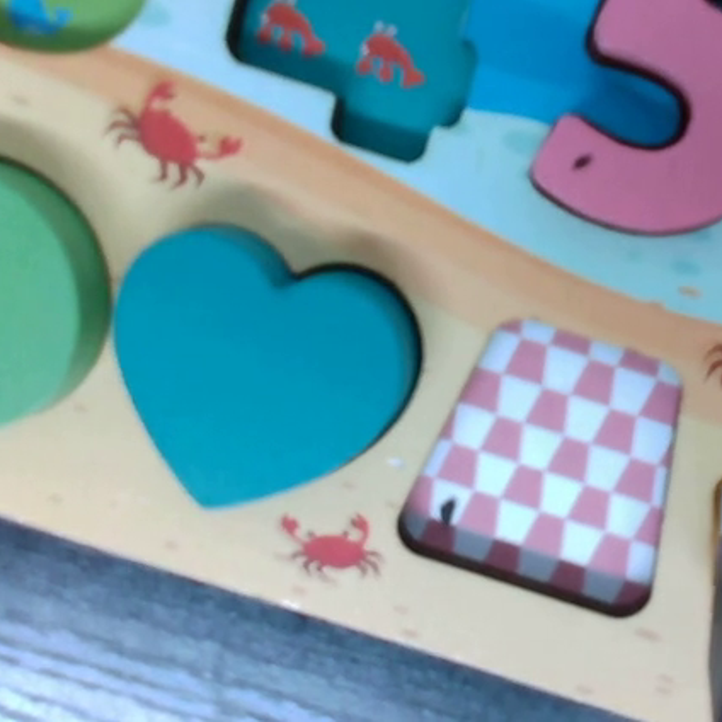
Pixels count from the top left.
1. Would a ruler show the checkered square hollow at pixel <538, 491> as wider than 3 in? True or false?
false
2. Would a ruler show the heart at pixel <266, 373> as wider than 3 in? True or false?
false
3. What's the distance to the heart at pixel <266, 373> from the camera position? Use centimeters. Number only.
12.3
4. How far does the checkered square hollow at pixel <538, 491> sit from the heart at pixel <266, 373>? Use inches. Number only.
1.4
